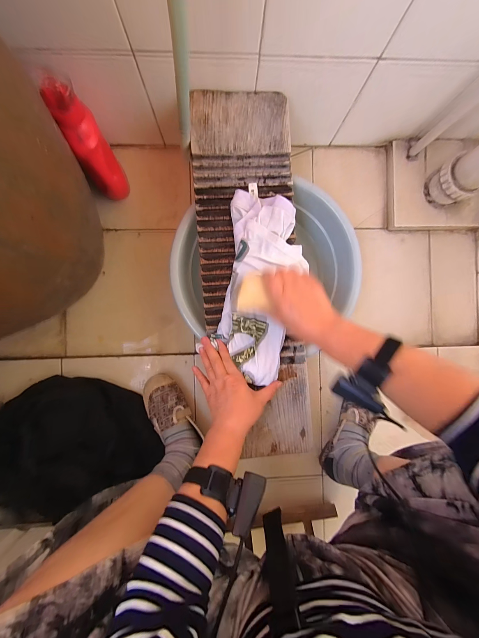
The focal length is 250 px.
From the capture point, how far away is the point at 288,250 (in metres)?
0.452

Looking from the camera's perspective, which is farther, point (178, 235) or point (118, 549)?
point (178, 235)

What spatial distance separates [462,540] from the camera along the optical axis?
296 mm

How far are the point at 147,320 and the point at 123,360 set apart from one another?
0.363 ft

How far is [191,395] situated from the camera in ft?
1.948

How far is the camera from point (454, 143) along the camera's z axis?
24.96 inches

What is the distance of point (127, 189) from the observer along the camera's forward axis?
58.4cm

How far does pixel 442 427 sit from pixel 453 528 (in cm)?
14.8

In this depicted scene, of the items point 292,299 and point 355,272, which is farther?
point 355,272

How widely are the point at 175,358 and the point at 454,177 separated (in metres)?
0.762

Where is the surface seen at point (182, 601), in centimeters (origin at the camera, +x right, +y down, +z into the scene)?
(-5.5, 27.2, 24.0)

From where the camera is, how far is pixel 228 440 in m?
0.363

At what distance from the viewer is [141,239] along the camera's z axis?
0.611 meters

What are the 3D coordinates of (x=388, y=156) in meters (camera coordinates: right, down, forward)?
(0.380, -0.414, 0.637)

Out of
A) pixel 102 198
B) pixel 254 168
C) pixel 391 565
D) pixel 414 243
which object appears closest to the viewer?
pixel 391 565

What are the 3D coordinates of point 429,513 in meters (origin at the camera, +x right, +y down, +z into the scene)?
(0.257, 0.264, 0.339)

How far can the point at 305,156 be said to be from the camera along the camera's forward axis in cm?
62.7

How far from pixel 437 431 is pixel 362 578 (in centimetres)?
23.8

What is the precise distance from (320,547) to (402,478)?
16.8 centimetres

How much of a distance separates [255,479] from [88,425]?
0.396 meters

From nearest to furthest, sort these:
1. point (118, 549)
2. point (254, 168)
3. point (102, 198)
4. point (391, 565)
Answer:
1. point (118, 549)
2. point (391, 565)
3. point (254, 168)
4. point (102, 198)

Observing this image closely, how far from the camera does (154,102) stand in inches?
19.36

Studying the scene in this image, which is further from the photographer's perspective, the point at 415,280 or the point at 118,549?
the point at 415,280
